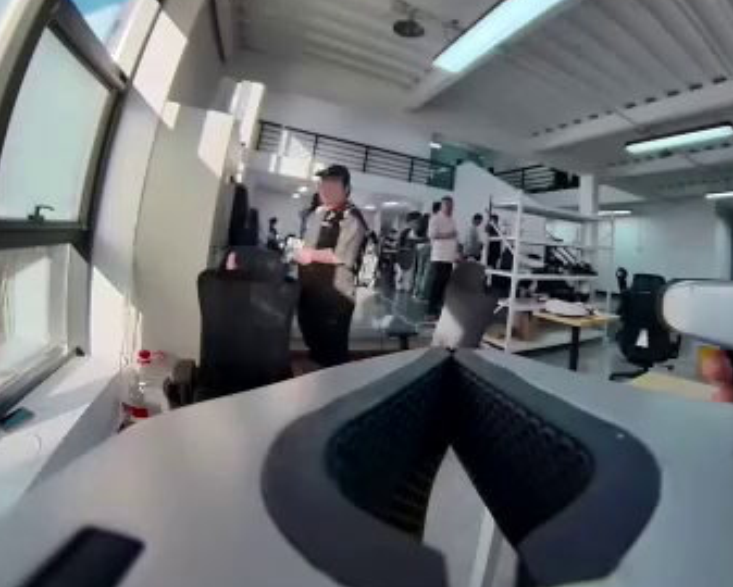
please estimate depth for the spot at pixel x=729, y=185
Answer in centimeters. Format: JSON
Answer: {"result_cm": 270.0}
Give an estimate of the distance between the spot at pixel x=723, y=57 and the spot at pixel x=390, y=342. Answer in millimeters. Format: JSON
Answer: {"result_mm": 3739}
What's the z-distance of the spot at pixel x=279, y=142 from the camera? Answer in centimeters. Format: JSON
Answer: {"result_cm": 586.2}
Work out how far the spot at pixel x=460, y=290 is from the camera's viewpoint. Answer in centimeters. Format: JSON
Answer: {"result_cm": 202.5}
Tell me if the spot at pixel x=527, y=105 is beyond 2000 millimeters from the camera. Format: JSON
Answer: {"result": true}
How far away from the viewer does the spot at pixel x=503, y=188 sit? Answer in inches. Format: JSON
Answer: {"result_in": 185.9}
